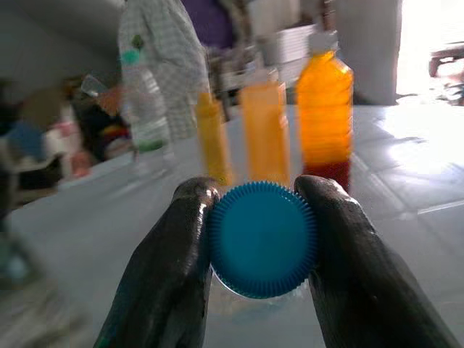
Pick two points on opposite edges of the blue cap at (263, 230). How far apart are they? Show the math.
Real span: about 3.0 cm
Opposite edges: (263, 181), (263, 299)
Apparent span = 299 - 181 = 118 px
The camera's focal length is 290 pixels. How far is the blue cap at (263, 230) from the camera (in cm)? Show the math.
Distance from the camera = focal length * real span / apparent span = 290 * 3.0 / 118 = 7.4 cm
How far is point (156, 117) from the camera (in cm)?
50.3
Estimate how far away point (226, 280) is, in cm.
7.4
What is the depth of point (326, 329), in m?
0.071
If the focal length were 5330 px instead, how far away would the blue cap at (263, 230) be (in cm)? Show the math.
Distance from the camera = focal length * real span / apparent span = 5330 * 3.0 / 118 = 135.5 cm
